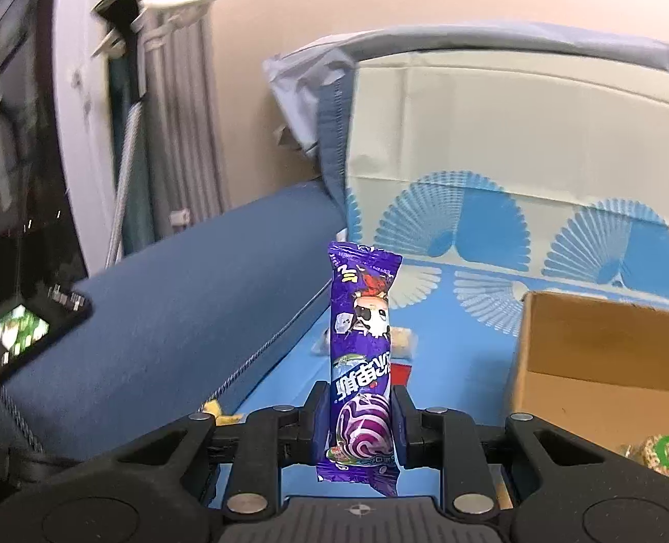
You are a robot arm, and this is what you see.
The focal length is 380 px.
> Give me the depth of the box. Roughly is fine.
~0.33 m
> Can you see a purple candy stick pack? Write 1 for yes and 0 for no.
1
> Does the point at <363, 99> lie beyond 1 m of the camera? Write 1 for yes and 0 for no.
0
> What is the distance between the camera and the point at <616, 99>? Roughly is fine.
~0.47 m
